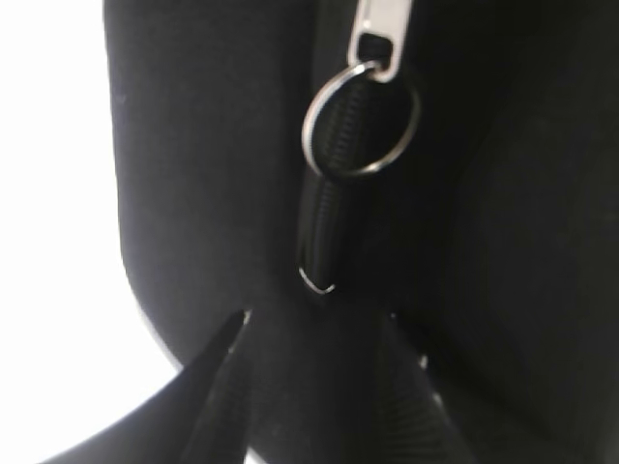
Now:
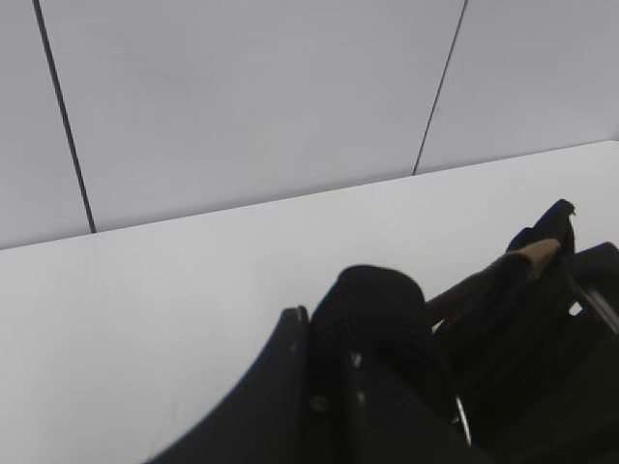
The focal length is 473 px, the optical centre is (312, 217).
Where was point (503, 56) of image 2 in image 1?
out of view
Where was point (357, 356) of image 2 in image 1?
on the gripper
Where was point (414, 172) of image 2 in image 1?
out of view
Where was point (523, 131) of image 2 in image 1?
out of view
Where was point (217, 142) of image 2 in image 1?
out of view
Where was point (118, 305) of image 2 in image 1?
out of view
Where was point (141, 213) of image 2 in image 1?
out of view
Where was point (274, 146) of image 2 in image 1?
out of view
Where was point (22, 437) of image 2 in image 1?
out of view
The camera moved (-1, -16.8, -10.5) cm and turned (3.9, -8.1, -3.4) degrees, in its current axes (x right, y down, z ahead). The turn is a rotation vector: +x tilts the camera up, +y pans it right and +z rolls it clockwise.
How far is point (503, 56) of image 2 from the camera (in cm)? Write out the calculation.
Same point in image 1: out of view, so can't triangulate
Depth by eye ≈ 54.6 cm
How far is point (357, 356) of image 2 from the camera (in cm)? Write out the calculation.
Same point in image 1: it moves with the camera, so can't triangulate
Depth by eye ≈ 9.2 cm
